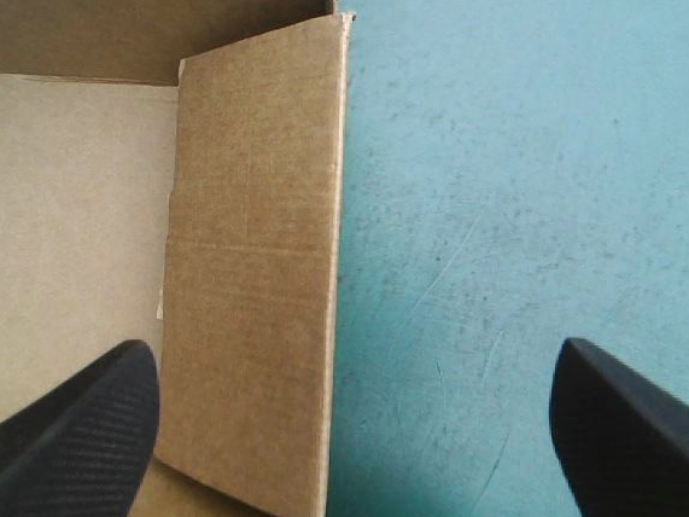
**Question:** Is pixel (109, 108) farther from the camera than pixel (295, 323), or is it the other way around? Reply in plain English.
**Answer:** Between pixel (109, 108) and pixel (295, 323), the more distant from the lens is pixel (109, 108).

**Question:** Pixel (112, 422) vs pixel (547, 143), which is nearer the lens? Reply in plain English.
**Answer:** Comparing how far pixel (112, 422) and pixel (547, 143) are from the camera, the nearer is pixel (112, 422).

**Question:** Is pixel (368, 278) at less than 60 cm from the camera? (Y/N)
**Answer:** Y

**Question:** Please tell me the depth of pixel (339, 314) as seen from the camera. Reply in plain English.
**Answer:** The distance between the lens and pixel (339, 314) is 30.4 cm.

